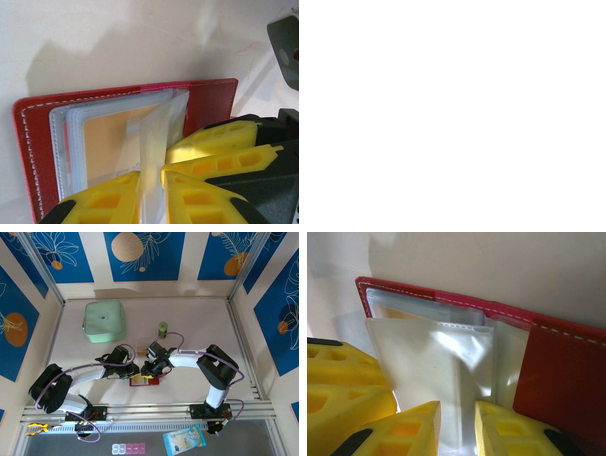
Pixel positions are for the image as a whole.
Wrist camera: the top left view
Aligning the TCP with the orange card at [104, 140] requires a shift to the left.
